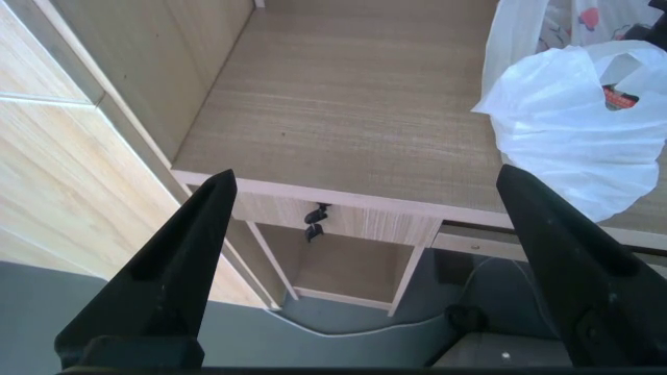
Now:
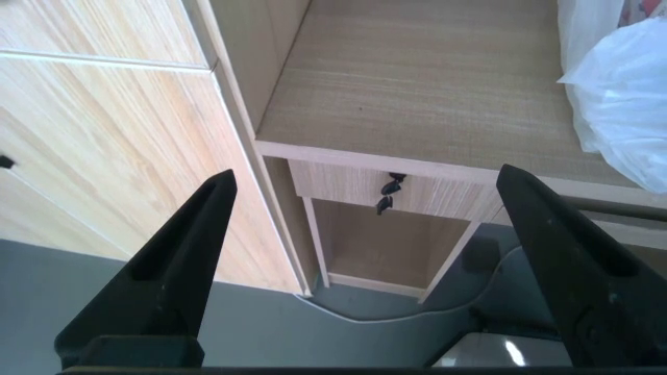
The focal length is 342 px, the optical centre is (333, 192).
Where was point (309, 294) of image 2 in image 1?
[276, 307]
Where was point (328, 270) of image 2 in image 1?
[293, 284]
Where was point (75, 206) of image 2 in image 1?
[18, 227]
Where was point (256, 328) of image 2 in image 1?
[224, 343]
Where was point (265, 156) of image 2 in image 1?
[187, 184]
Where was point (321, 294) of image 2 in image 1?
[290, 307]
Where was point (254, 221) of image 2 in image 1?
hidden
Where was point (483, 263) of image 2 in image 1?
[455, 274]
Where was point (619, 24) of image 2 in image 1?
[537, 48]
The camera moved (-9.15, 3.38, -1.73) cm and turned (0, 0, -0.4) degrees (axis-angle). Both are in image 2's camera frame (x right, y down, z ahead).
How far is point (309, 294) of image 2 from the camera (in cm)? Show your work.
Match in image 1: (276, 307)
Lens distortion: small
Without the rotation = (276, 307) rotated by (0, 0, 0.4) degrees = (275, 307)
Parallax in x = 275 − 309 = -34 px
Pixels from centre = 275 − 333 = -58 px
Depth = (focal length × move right − pixels from centre × move ahead) ÷ parallax = (342 × (-9.15) − (-58) × (-1.73)) ÷ (-34) = (-3129.3 − 100.34) ÷ (-34) = -3229.64 ÷ (-34) = 95.0 cm
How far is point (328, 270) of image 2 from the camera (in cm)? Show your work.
Match in image 1: (293, 284)
Lens distortion: small
Without the rotation = (293, 284) rotated by (0, 0, 0.4) degrees = (292, 284)
Parallax in x = 292 − 328 = -36 px
Pixels from centre = 292 − 333 = -41 px
Depth = (focal length × move right − pixels from centre × move ahead) ÷ parallax = (342 × (-9.15) − (-41) × (-1.73)) ÷ (-36) = (-3129.3 − 70.93) ÷ (-36) = -3200.23 ÷ (-36) = 88.9 cm
